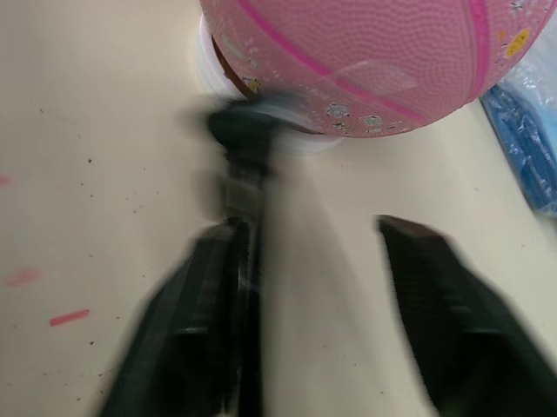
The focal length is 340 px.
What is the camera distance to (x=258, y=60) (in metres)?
0.118

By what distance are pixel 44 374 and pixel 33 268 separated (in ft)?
0.105

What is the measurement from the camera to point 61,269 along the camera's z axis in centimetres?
11.0

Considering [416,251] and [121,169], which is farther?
[121,169]

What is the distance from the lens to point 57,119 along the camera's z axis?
127mm

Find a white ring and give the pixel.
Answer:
(210, 78)

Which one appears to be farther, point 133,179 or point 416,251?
point 133,179

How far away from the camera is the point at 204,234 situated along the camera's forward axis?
80 mm

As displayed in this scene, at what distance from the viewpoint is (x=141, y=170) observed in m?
0.132

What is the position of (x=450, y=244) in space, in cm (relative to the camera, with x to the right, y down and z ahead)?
(4.0, 0.8, 7.8)

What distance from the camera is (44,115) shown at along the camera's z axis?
125mm

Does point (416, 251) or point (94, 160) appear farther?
point (94, 160)

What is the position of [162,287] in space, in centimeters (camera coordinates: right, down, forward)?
(-2.2, 1.6, 6.7)

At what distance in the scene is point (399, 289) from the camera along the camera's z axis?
0.294ft

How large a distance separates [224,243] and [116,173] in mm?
76

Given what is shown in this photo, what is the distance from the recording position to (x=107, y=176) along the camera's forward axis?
0.416 ft

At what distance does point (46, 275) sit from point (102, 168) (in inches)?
1.66

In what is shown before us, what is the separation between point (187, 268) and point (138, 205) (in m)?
0.068
